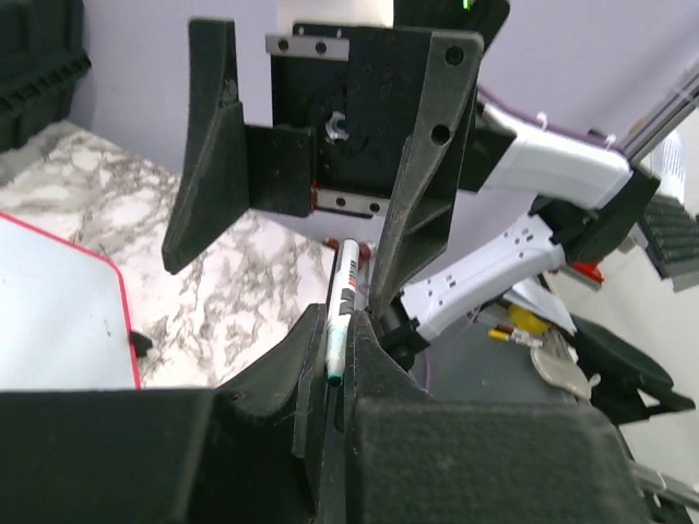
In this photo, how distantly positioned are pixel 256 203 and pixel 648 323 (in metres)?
2.43

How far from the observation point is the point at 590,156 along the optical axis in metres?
0.40

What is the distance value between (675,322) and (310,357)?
8.036ft

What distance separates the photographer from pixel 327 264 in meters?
0.79

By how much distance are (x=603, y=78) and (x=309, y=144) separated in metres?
0.61

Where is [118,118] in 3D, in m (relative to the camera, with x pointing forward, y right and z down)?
(0.731, -0.403, -0.257)

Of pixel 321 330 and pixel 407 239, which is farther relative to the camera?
pixel 407 239

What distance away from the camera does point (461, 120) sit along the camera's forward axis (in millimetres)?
196

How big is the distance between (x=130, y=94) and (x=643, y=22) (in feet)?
2.57

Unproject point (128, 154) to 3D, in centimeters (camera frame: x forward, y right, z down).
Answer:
(72.4, -38.2, -19.2)

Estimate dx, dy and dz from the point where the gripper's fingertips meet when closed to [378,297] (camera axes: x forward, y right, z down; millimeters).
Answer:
(18, 16, -7)

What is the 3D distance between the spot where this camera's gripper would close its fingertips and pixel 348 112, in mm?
116

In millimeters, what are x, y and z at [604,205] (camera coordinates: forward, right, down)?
(438, 260, -63)

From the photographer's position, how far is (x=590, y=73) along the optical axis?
633 mm

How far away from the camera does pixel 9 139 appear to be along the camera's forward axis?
58.3 cm

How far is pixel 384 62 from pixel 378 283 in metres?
0.10

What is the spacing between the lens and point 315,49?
203 millimetres

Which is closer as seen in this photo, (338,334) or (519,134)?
(338,334)

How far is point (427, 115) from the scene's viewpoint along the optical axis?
0.604 ft

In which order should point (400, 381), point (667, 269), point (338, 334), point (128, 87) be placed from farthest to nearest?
point (128, 87) → point (667, 269) → point (338, 334) → point (400, 381)

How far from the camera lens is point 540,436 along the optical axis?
0.03m

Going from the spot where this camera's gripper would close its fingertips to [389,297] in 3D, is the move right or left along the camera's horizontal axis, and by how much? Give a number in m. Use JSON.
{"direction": "right", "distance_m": 0.022}

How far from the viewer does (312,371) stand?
0.09m

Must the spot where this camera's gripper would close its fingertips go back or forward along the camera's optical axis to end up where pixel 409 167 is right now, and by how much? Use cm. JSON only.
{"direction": "forward", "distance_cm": 3.1}

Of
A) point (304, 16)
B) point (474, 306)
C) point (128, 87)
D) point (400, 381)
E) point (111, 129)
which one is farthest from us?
point (111, 129)

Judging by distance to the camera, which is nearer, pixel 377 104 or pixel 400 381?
pixel 400 381

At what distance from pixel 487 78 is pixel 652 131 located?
0.897 ft
